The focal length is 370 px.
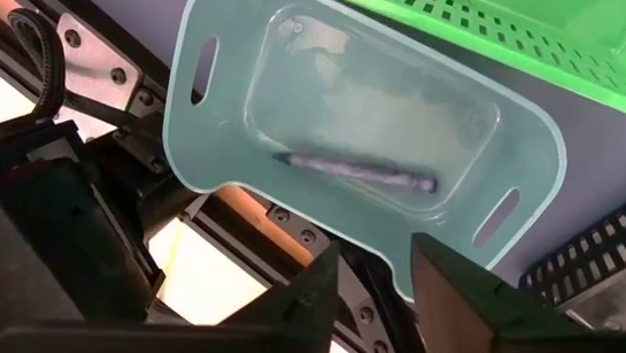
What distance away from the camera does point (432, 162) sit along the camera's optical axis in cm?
20.4

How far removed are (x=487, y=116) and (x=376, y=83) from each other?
59 millimetres

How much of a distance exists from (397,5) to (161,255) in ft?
0.881

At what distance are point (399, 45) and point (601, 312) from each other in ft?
0.530

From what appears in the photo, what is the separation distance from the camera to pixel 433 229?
0.213 m

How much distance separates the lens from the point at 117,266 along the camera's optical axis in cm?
13.4

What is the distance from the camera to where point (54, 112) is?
18.5cm

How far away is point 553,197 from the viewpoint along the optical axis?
0.428 ft

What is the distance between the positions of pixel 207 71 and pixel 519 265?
20.8cm

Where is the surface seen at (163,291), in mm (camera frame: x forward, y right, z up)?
(330, -131, -101)

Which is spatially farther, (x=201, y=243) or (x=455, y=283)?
(x=201, y=243)

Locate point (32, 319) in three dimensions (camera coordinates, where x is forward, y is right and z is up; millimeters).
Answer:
(105, -78, -40)

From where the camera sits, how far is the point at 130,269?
0.466ft

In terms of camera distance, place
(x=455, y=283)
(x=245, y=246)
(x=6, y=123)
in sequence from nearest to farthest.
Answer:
(x=455, y=283) → (x=6, y=123) → (x=245, y=246)

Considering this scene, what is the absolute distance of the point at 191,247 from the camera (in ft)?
0.957

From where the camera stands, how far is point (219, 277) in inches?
11.70

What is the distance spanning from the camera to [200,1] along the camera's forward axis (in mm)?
146

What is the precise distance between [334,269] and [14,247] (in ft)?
0.283

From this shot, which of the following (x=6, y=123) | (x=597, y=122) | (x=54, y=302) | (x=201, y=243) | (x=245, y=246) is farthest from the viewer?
(x=201, y=243)

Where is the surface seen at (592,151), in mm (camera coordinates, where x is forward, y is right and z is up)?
(177, 139, 13)

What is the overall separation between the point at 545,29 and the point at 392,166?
9.7 centimetres

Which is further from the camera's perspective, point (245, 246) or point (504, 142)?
point (245, 246)

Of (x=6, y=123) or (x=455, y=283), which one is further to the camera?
(x=6, y=123)
